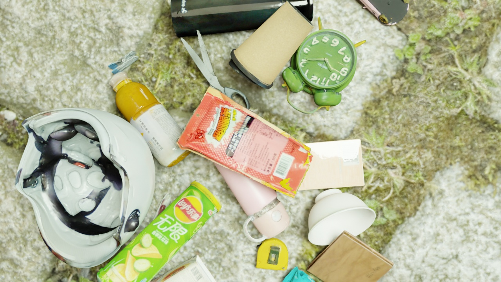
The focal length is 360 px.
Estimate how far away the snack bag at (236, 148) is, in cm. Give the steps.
Edge pixels: (191, 116), (306, 173)
True size ~ 20.9 cm
Size in the image = sqrt((306 - 191)**2 + (173 - 116)**2) = 128 px
Depth = focal length * true size / size in the image = 360 * 20.9 / 128 = 58.8 cm
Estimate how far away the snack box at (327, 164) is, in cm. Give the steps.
Edge pixels: (300, 183), (364, 183)
True size ~ 11.5 cm
Size in the image = 364 - 300 = 64 px
Depth = focal length * true size / size in the image = 360 * 11.5 / 64 = 64.7 cm
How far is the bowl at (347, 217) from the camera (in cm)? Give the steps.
Edge pixels: (308, 216), (375, 216)
True size ~ 11.6 cm
Size in the image = 375 - 308 = 67 px
Depth = focal length * true size / size in the image = 360 * 11.6 / 67 = 62.3 cm
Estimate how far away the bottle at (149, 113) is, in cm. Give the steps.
Edge pixels: (115, 73), (181, 160)
True size ~ 19.6 cm
Size in the image = sqrt((181 - 115)**2 + (160 - 73)**2) = 109 px
Depth = focal length * true size / size in the image = 360 * 19.6 / 109 = 64.7 cm
